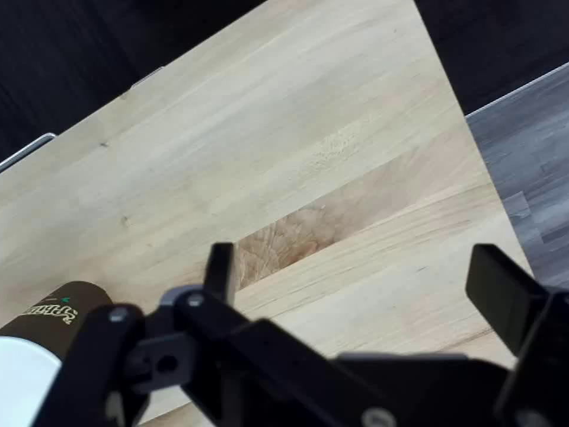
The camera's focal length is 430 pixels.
Who's farther from the camera here, the spot at pixel (x=312, y=80) or the spot at pixel (x=491, y=343)?
spot at pixel (x=491, y=343)
Distance from camera to the spot at pixel (x=494, y=31): does it exceed 60 in?
No.
How long would a straight line from the spot at pixel (x=544, y=138) to the spot at pixel (x=312, y=80) be (inches)?
44.9
Along the viewing direction, how far away is the spot at pixel (x=426, y=258) (inches)?
15.1
